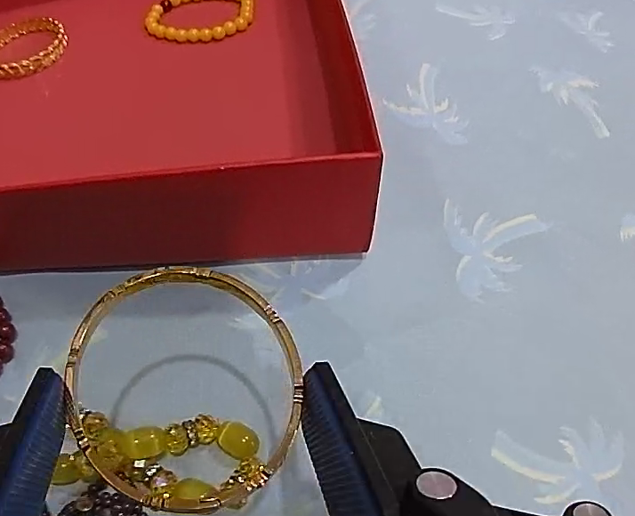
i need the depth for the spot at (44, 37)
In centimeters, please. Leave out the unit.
29.8
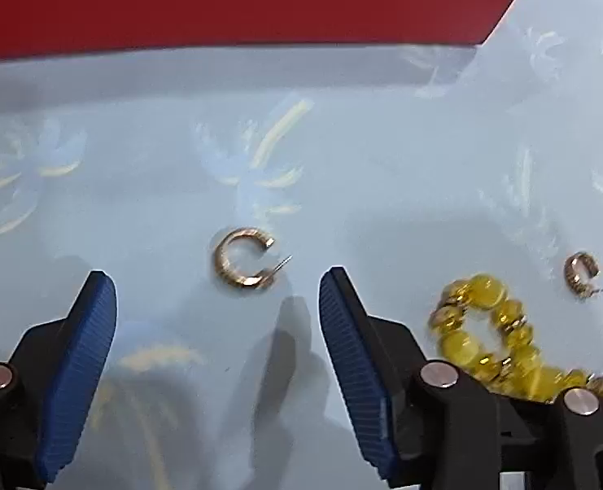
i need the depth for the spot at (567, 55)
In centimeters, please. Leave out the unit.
23.8
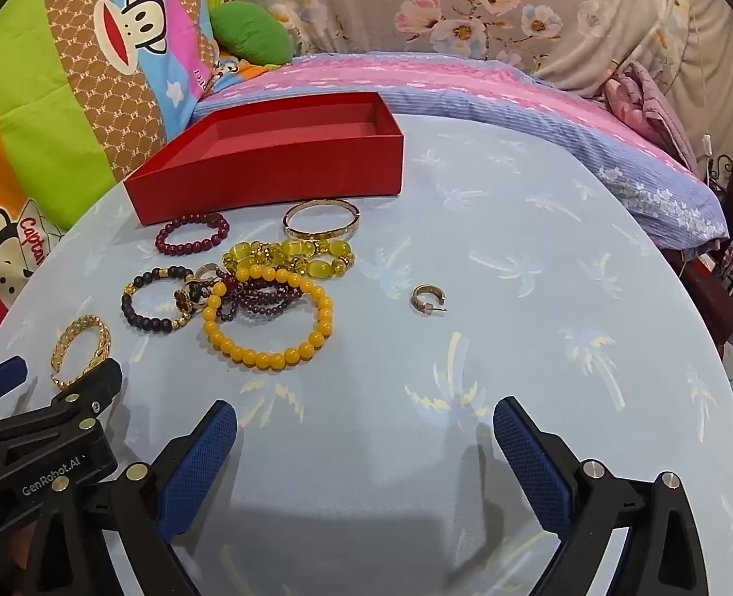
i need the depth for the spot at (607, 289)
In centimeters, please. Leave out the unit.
17.6
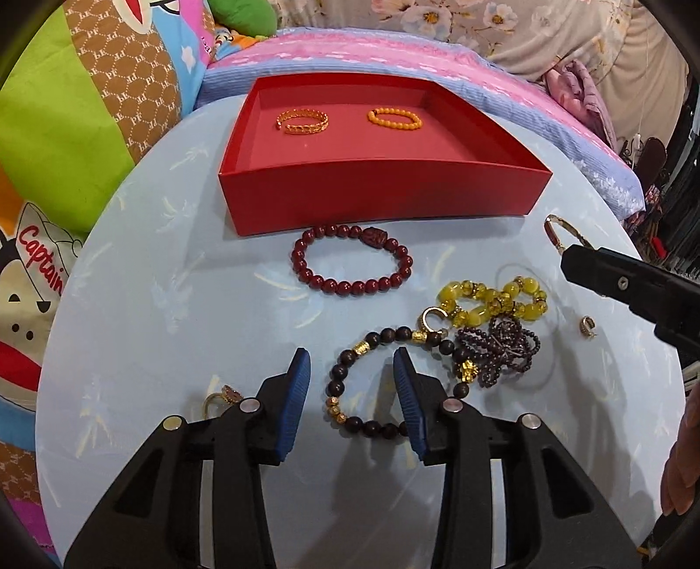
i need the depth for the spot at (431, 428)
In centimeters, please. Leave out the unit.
7.0
